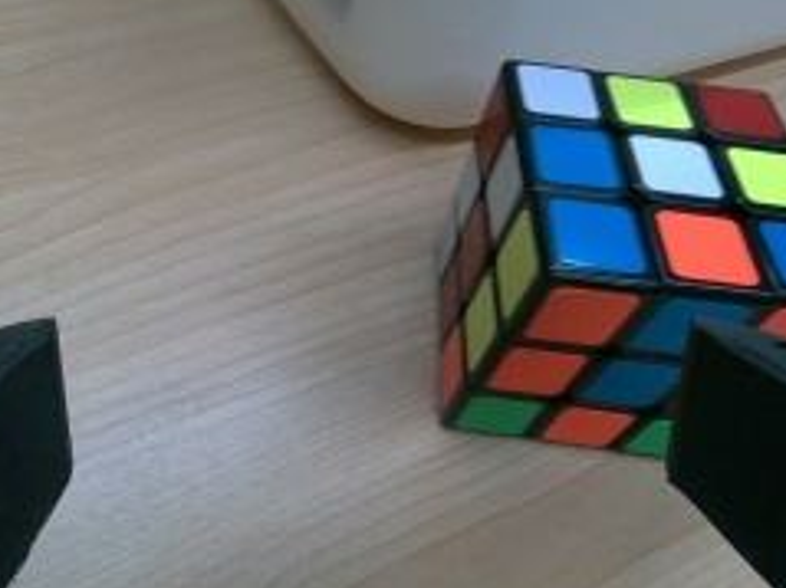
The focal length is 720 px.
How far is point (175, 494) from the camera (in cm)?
14.1
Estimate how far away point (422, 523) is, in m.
0.143
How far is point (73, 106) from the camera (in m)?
0.201
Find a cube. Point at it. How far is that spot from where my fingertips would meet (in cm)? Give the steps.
Where the fingertips would meet: at (360, 360), depth ≈ 11.4 cm
Cube: at (639, 218), depth ≈ 12.0 cm
Ahead = object depth - fingertip depth = 12.0 - 11.4 = 0.6 cm
Right of the fingertips ≈ 4.8 cm
Down from the fingertips ≈ -2.3 cm
Straight-line distance = sqrt(ahead^2 + right^2 + down^2) = sqrt(0.6^2 + 4.8^2 + (-2.3)^2) = 5.4 cm
